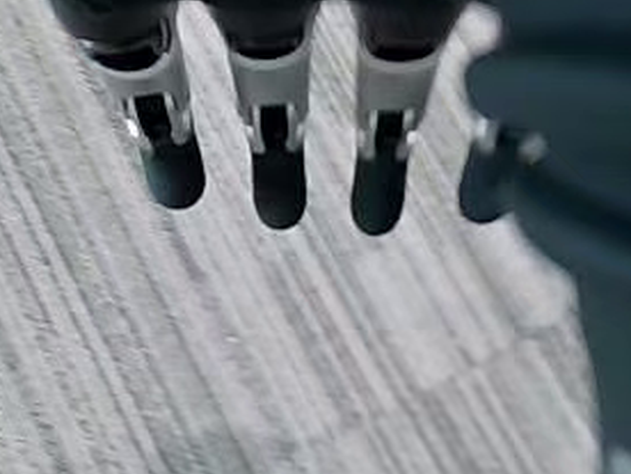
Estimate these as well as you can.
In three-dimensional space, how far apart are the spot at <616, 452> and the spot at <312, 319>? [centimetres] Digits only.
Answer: 41.5
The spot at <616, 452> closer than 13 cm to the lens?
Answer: yes
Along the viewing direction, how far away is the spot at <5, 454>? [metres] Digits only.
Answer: 0.443
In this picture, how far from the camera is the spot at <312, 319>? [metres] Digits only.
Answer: 0.482
